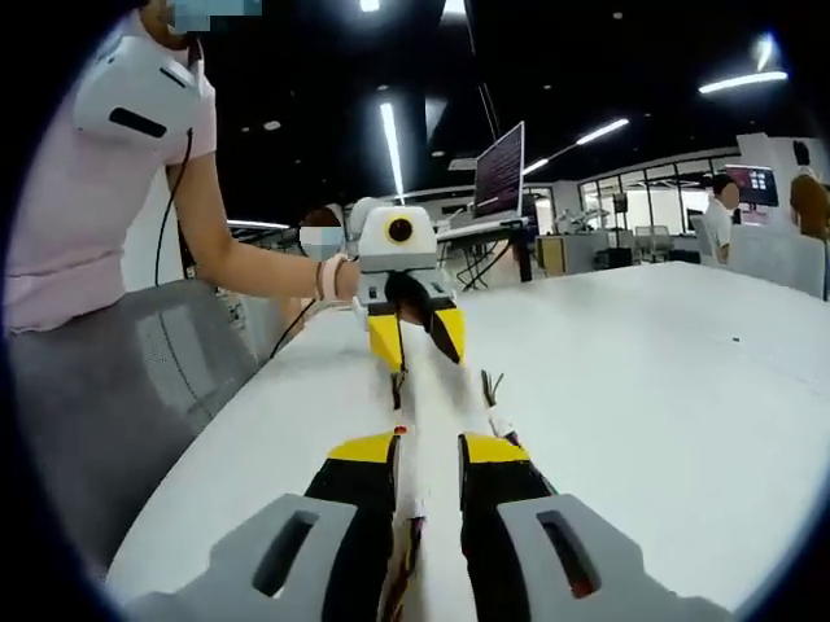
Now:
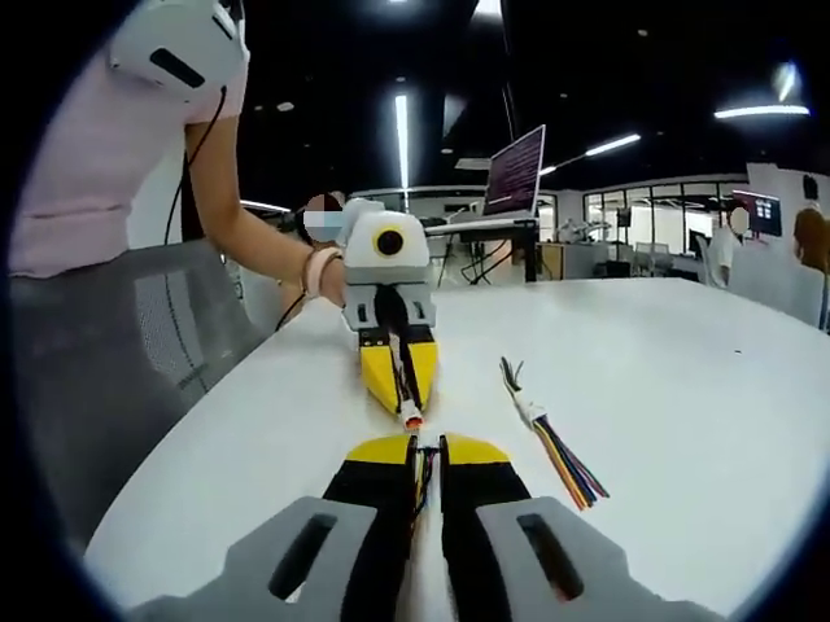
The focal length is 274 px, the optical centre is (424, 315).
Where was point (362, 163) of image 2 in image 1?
[355, 174]
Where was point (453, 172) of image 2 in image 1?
[446, 174]
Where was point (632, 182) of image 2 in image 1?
[625, 166]
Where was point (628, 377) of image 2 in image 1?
[614, 381]
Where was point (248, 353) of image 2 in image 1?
[249, 379]
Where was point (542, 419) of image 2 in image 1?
[513, 435]
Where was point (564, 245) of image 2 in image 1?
[563, 236]
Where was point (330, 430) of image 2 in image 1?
[318, 452]
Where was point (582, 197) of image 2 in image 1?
[577, 187]
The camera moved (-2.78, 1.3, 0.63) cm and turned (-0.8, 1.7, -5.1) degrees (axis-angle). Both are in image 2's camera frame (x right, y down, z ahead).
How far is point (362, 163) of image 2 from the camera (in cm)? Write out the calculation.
Same point in image 1: (355, 174)
Lens distortion: too large to triangulate
Depth by eye ≈ 432.9 cm
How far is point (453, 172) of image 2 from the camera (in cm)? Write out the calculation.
Same point in image 1: (446, 174)
Lens distortion: too large to triangulate
Depth by eye ≈ 510.2 cm
